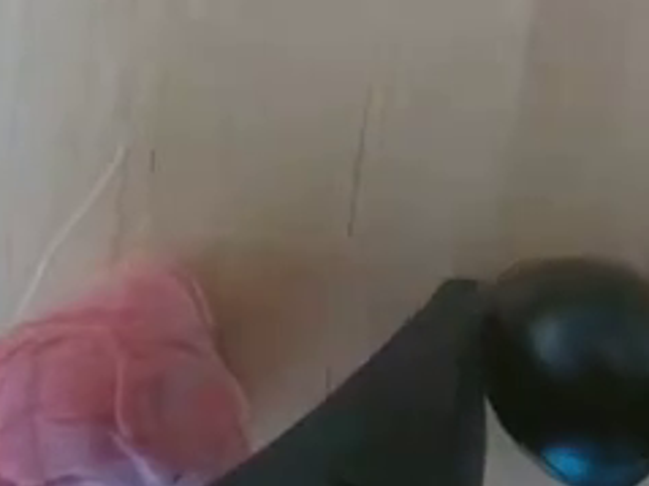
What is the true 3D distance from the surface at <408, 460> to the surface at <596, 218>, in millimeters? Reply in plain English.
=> Between the surface at <408, 460> and the surface at <596, 218>, the distance is 39 millimeters.
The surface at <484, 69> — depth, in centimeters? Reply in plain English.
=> Seen from the camera, the surface at <484, 69> lies at a depth of 9.2 centimeters.
